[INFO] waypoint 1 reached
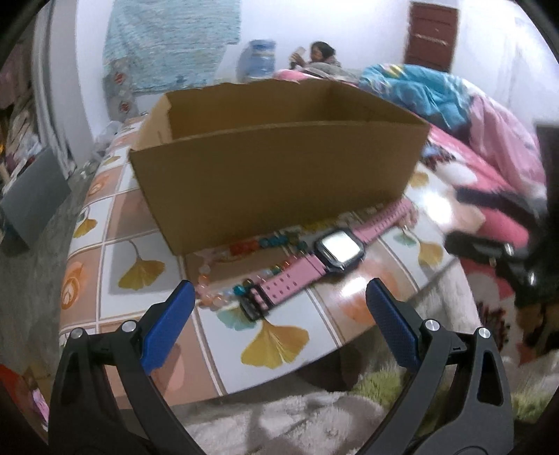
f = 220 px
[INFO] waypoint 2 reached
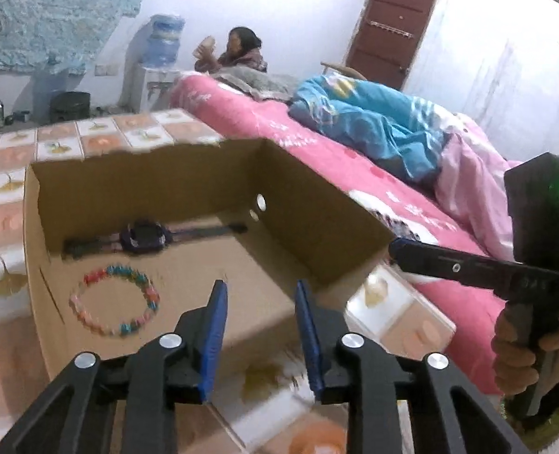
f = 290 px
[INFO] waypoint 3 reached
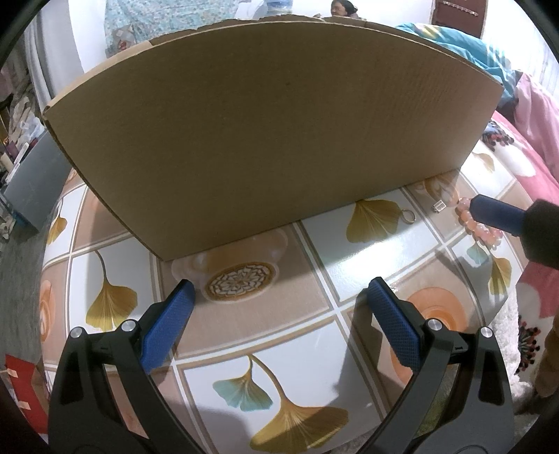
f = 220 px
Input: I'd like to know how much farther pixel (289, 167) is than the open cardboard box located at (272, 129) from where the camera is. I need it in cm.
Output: 2.1 centimeters.
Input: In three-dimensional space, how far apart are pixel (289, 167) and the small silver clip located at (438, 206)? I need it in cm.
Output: Close to 14.2 centimeters.
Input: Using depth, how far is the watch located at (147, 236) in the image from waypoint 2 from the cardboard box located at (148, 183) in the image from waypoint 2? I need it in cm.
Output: Roughly 6.1 centimeters.
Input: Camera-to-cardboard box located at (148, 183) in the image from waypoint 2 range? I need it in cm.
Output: It's about 29.1 centimeters away.
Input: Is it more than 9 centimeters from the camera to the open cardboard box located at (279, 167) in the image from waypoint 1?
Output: Yes.
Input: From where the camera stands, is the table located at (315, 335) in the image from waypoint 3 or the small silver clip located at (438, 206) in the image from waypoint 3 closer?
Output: The table is in front.
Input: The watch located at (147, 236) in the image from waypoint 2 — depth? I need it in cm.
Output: That's 29.9 centimeters.
